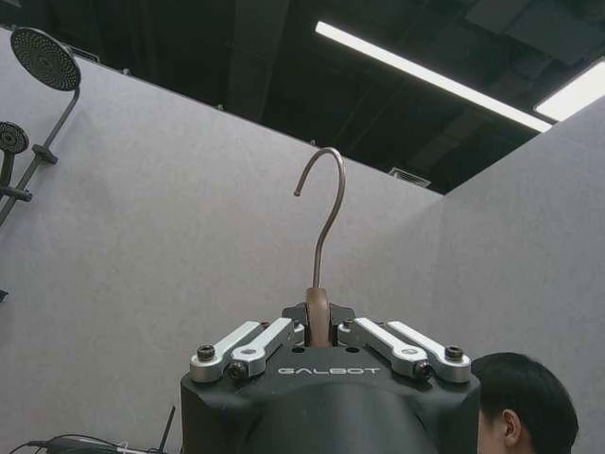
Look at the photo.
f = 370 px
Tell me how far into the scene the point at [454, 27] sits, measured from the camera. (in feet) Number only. 9.9
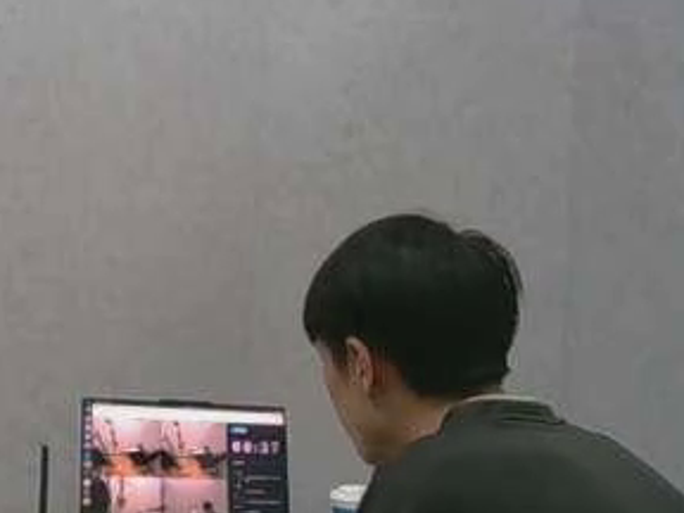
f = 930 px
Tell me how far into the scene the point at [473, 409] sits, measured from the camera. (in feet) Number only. 2.8
